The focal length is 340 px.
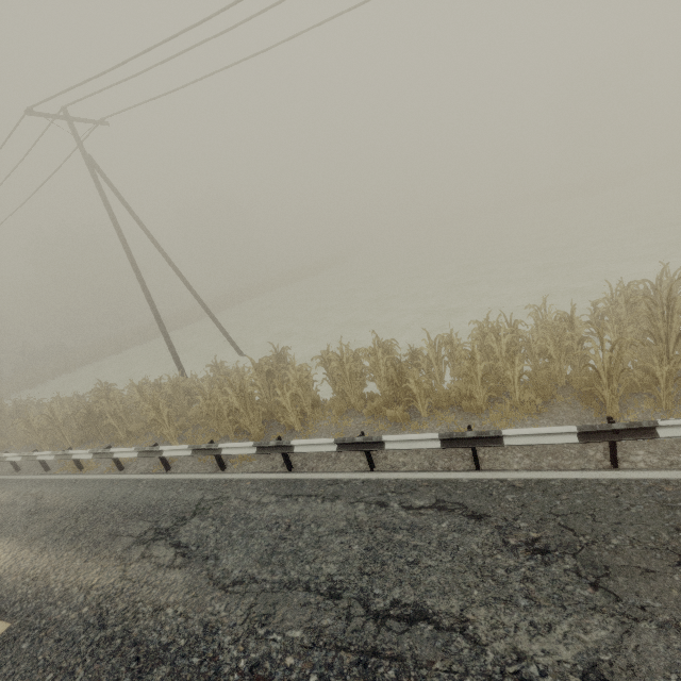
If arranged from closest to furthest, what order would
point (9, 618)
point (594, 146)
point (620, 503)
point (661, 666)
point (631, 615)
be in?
point (661, 666) → point (631, 615) → point (620, 503) → point (9, 618) → point (594, 146)

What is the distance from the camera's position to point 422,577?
14.5 feet

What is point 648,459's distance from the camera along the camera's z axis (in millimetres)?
5320

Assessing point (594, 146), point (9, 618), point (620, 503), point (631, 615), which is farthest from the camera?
point (594, 146)

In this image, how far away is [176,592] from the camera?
5.30 meters

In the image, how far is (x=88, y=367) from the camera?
34.1 metres

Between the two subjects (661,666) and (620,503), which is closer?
(661,666)

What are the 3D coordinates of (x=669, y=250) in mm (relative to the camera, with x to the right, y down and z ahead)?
(15792, -4312, 16328)

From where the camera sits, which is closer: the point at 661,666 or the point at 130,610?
the point at 661,666

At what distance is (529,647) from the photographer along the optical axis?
3436mm

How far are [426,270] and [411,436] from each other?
87.2 feet

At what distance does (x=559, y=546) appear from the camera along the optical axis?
4297mm

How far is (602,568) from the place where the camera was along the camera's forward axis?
12.9 feet

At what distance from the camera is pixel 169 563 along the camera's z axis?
19.4 feet

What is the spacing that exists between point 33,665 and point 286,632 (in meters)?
3.87

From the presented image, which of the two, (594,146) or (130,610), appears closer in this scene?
(130,610)

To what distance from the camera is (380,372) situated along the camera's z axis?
904 cm

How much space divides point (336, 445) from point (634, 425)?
15.6 feet

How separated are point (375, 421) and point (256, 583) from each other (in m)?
4.48

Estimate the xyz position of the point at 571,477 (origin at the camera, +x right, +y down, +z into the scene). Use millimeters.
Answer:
(3579, 2114, 5266)
